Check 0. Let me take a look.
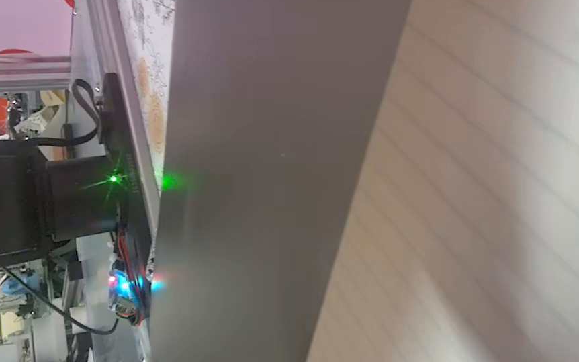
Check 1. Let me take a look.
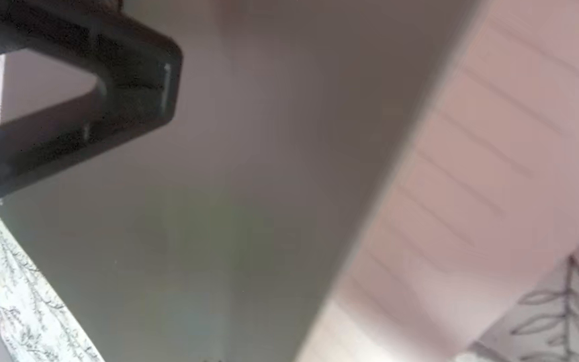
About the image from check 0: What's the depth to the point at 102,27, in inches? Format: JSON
{"value_in": 14.8}
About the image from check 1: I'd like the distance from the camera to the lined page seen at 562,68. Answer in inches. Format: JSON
{"value_in": 3.0}
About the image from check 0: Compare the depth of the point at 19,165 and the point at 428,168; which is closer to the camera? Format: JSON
{"value": "point at 428,168"}
